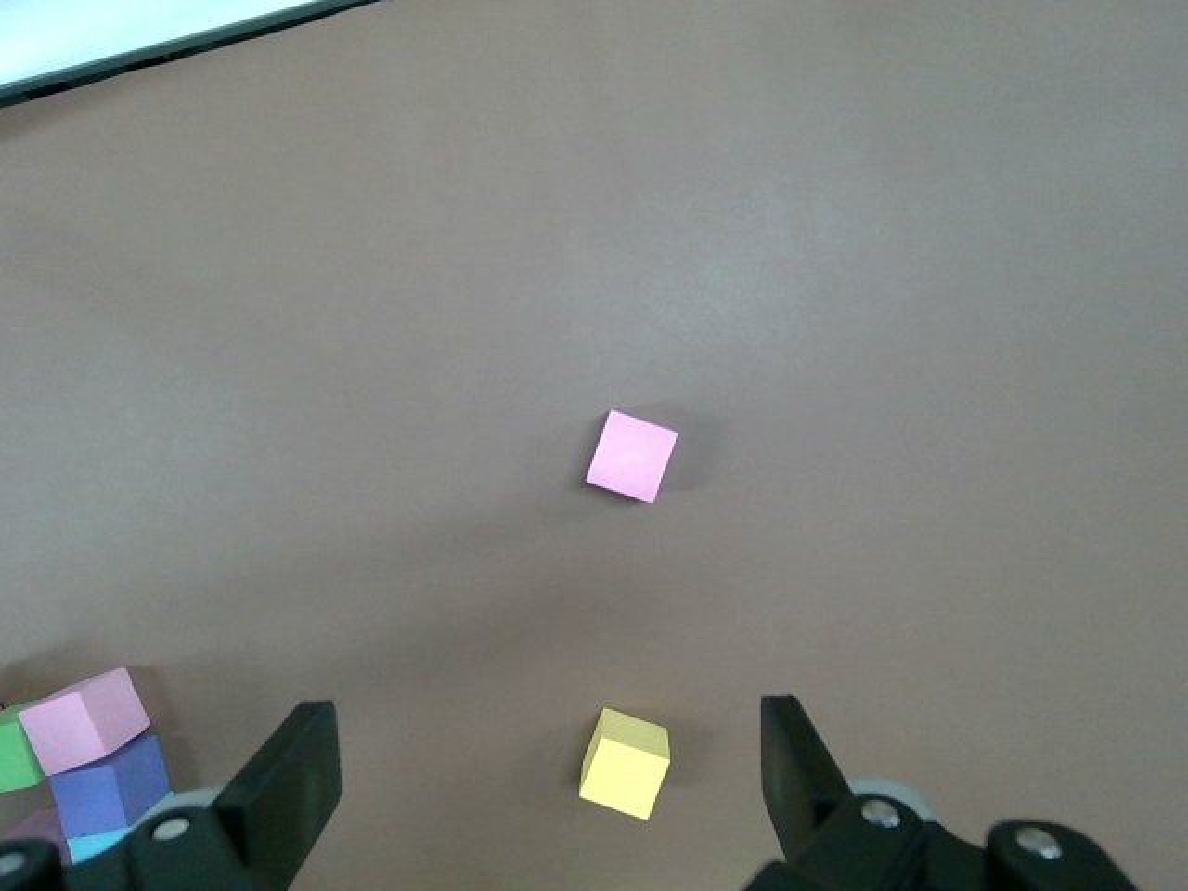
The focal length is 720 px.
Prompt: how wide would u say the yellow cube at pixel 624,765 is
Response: From the image, the width of the yellow cube at pixel 624,765 is estimated at 0.068 m.

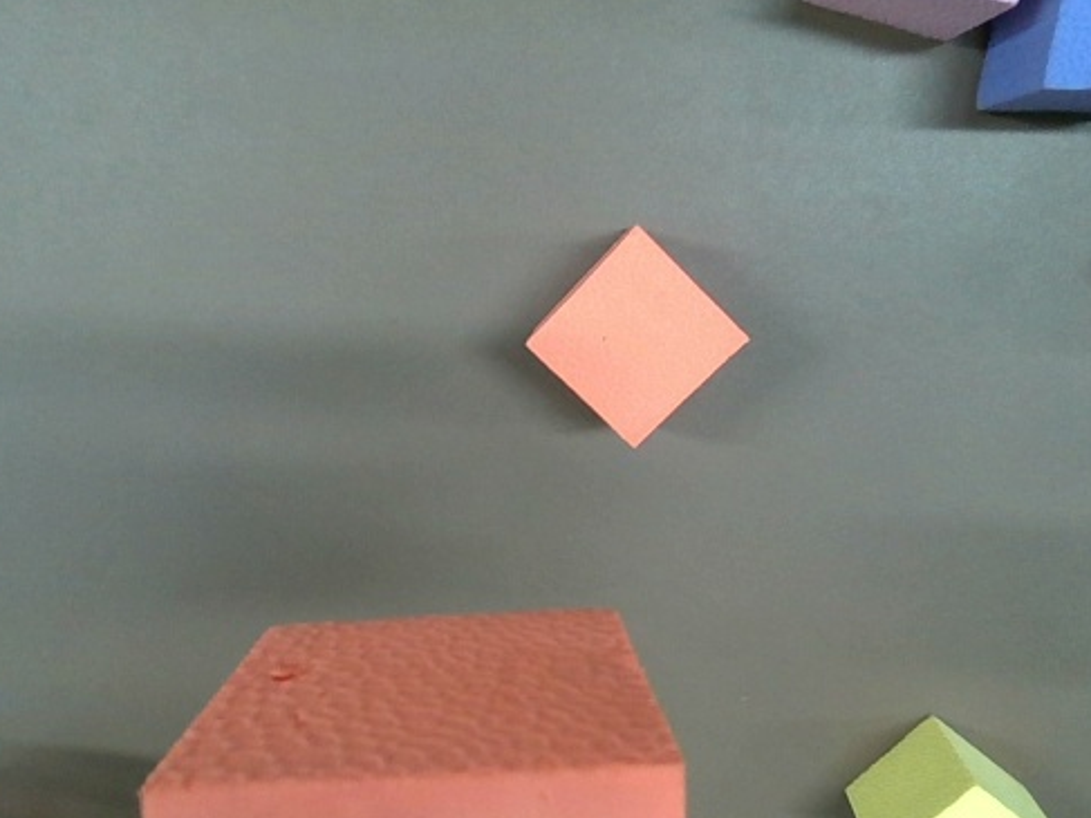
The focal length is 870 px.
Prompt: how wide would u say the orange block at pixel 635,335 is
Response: From the image, the width of the orange block at pixel 635,335 is estimated at 0.058 m.

